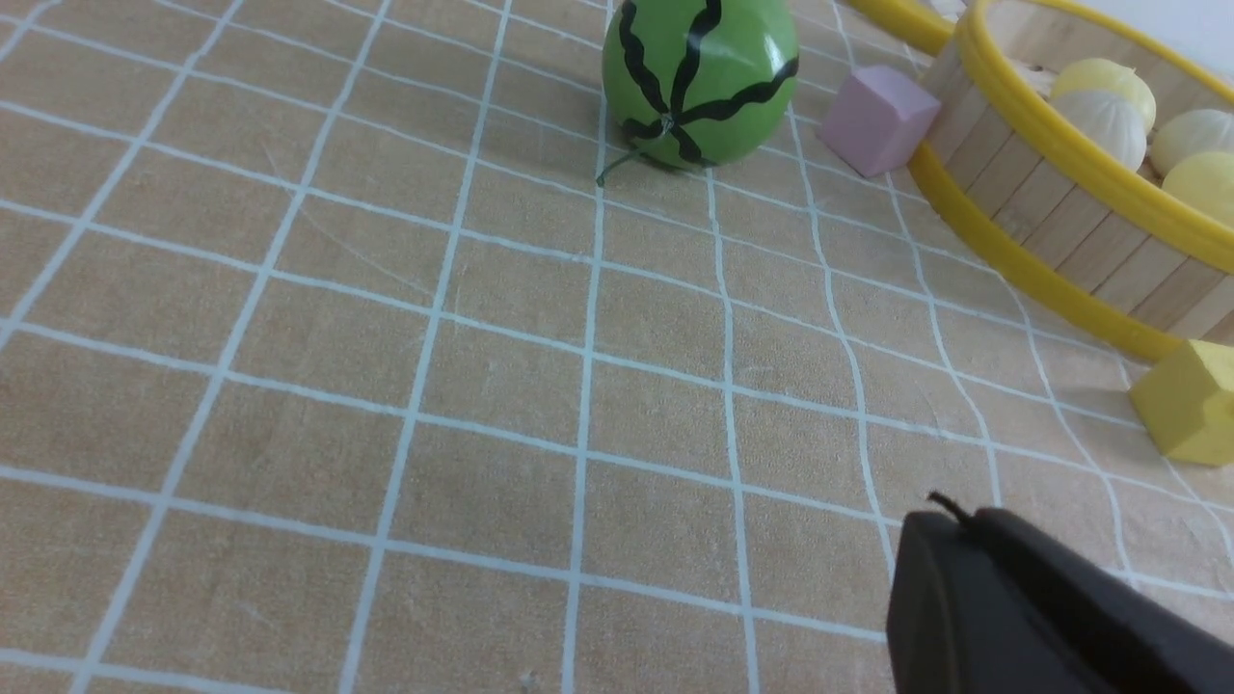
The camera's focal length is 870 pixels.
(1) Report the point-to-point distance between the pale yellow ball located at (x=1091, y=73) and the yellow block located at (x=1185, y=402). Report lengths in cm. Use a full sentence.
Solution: Measured point to point, the pale yellow ball located at (x=1091, y=73) and the yellow block located at (x=1185, y=402) are 20.3 cm apart.
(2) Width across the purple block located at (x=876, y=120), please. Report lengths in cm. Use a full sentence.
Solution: The true width of the purple block located at (x=876, y=120) is 4.6 cm.
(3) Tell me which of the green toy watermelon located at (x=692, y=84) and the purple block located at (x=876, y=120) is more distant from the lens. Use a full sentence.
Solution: Of the two, the green toy watermelon located at (x=692, y=84) and the purple block located at (x=876, y=120), the farther is the purple block.
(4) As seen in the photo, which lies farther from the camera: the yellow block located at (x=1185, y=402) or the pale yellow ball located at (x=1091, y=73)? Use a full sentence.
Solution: In terms of distance to the camera, between the yellow block located at (x=1185, y=402) and the pale yellow ball located at (x=1091, y=73) the larger belongs to the pale yellow ball.
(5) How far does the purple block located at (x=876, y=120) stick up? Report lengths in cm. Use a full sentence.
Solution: The purple block located at (x=876, y=120) rises 3.6 cm from the work surface.
